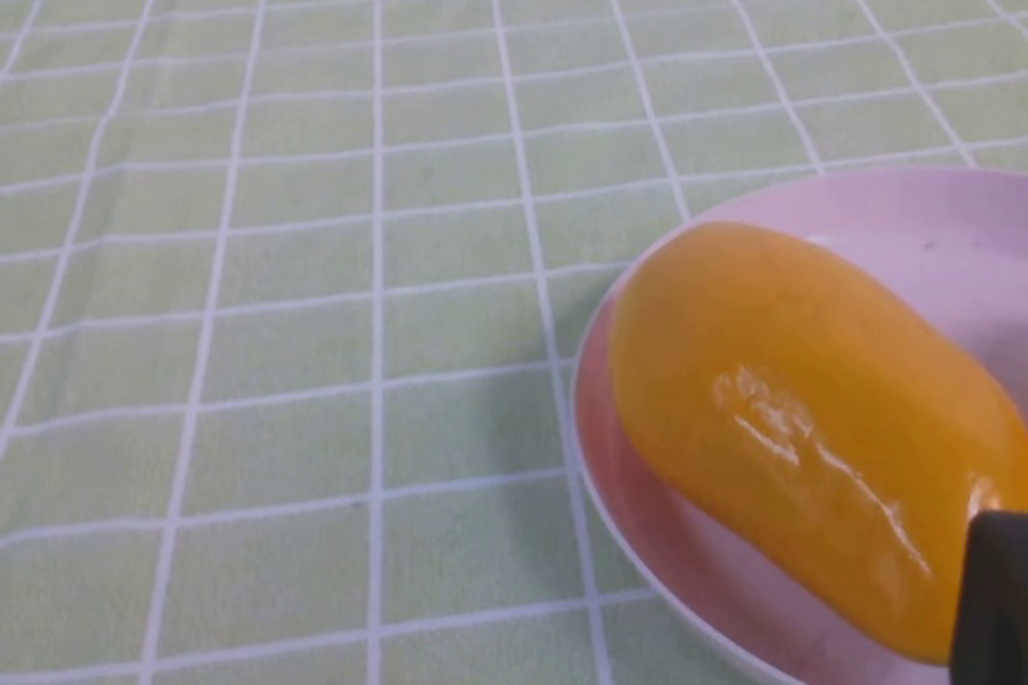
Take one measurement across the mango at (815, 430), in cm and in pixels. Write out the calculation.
Actual span: about 6.2 cm
Opposite edges: (737, 534), (909, 307)
Span in pixels = sqrt((909 - 737)^2 + (534 - 307)^2) = 285 px
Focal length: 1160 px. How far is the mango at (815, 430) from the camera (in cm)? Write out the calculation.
Depth = focal length * actual span / span in pixels = 1160 * 6.2 / 285 = 25.2 cm
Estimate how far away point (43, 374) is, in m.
0.326
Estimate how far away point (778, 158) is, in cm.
38.8
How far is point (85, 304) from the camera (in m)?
0.347
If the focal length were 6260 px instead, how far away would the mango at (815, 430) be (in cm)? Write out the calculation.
Depth = focal length * actual span / span in pixels = 6260 * 6.2 / 285 = 136.2 cm
